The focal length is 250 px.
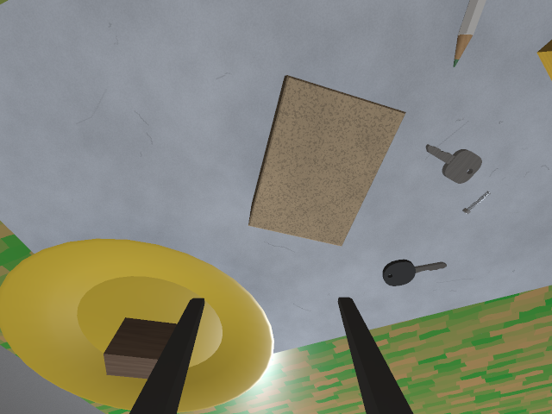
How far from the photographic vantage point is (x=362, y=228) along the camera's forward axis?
0.196 meters

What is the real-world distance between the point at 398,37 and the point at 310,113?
69 millimetres

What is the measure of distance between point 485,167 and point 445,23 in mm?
97

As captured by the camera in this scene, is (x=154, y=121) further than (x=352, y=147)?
Yes

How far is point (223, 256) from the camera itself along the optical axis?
0.206 meters

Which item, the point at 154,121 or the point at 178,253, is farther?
the point at 178,253

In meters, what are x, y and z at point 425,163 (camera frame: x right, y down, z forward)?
(0.103, -0.030, 0.172)

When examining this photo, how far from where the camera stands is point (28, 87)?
0.146 meters

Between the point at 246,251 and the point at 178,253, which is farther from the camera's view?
the point at 246,251

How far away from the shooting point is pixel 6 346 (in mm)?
252

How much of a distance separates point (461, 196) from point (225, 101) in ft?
0.587

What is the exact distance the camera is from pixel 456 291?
0.750 ft

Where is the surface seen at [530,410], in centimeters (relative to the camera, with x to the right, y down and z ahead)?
(33.6, 26.8, 33.1)

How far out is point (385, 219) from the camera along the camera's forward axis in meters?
0.192

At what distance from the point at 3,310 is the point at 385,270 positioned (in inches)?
12.27

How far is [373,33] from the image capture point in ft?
0.451

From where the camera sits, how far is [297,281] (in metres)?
0.220
